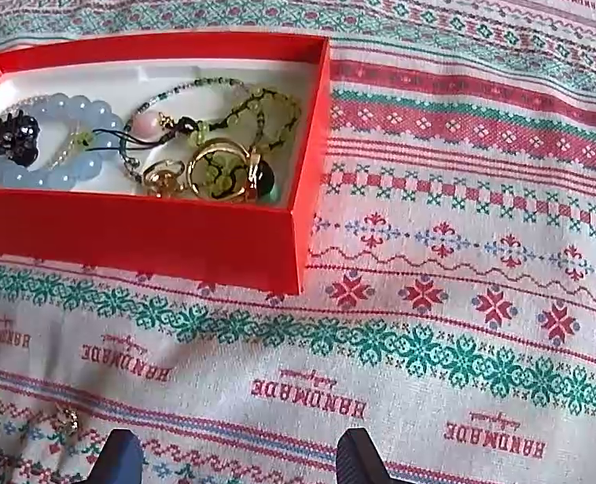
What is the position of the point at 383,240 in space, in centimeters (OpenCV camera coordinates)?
(3.6, -0.1, 20.3)

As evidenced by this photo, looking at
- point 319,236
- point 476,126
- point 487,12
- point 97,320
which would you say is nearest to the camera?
point 97,320

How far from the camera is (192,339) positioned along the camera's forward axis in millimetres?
178

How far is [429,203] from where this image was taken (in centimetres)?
20.9

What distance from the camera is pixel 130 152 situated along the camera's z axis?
0.19m

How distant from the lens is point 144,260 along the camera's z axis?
0.19m

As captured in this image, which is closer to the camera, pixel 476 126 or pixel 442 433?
pixel 442 433

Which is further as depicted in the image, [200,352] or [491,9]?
[491,9]

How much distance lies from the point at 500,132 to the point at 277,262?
0.14 metres

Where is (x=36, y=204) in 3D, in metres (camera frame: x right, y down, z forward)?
(-0.097, -0.017, 0.163)

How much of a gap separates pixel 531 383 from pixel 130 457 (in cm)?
14.4

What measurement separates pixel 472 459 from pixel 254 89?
0.17 metres

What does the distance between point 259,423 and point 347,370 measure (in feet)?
0.12

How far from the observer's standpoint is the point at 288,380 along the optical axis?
165 mm

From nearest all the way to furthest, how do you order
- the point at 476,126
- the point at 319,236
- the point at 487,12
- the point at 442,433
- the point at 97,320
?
the point at 442,433 < the point at 97,320 < the point at 319,236 < the point at 476,126 < the point at 487,12

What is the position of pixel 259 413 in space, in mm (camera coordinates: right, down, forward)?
(-13, 61, 164)

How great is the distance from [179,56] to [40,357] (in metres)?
0.15

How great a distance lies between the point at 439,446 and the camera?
0.508 feet

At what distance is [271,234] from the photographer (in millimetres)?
156

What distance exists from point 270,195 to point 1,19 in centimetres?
28.7

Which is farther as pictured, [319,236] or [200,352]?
[319,236]

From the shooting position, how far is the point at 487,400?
0.16 meters

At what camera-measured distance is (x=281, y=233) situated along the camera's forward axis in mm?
155
